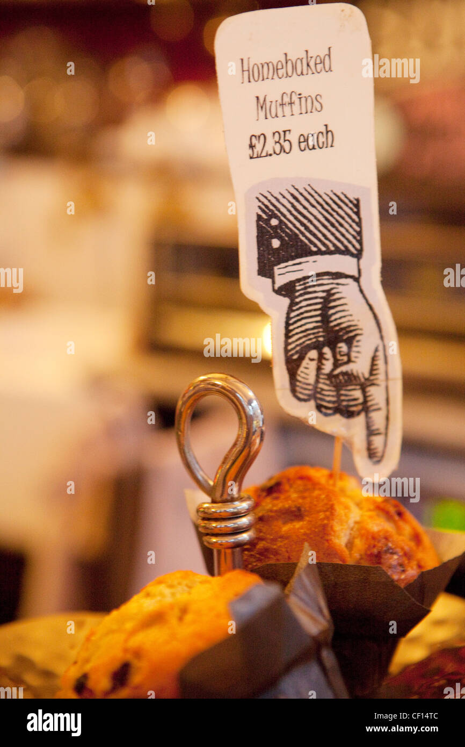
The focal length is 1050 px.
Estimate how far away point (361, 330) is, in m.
0.391
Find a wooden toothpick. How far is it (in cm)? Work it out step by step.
Pixel: (336, 458)
Edge pixels: (335, 484), (338, 436)
Apparent span = √((338 - 335)² + (484 - 436)²) = 48 px
Real span ≈ 1.9 cm
Distance = focal length · real span / apparent span = 1050 · 1.9 / 48 = 41.6 cm
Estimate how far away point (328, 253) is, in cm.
38.6
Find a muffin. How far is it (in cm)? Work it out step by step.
Pixel: (155, 637)
Edge pixels: (58, 697), (251, 573)
Apparent span = √((251 - 58)² + (697 - 573)²) = 229 px
Real span ≈ 7.4 cm
Distance = focal length · real span / apparent span = 1050 · 7.4 / 229 = 33.9 cm
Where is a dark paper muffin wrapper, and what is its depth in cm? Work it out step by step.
Pixel: (271, 647)
Edge pixels: (181, 696), (329, 616)
Apparent span = √((329 - 181)² + (696 - 616)²) = 168 px
Real span ≈ 5.3 cm
Distance = focal length · real span / apparent span = 1050 · 5.3 / 168 = 33.1 cm
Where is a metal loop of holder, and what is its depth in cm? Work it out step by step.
Pixel: (231, 471)
Edge pixels: (219, 373), (229, 569)
Apparent span = √((229 - 219)² + (569 - 373)²) = 196 px
Real span ≈ 6.9 cm
Distance = focal length · real span / apparent span = 1050 · 6.9 / 196 = 37.0 cm
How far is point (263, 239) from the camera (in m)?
0.386
